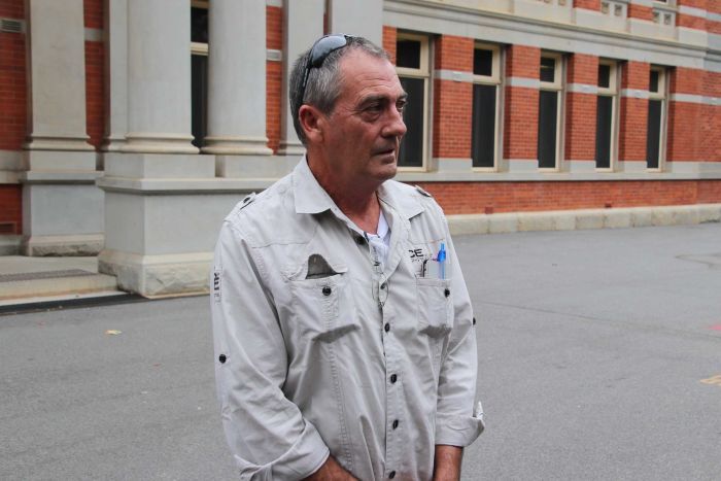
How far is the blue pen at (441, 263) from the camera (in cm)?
273.4
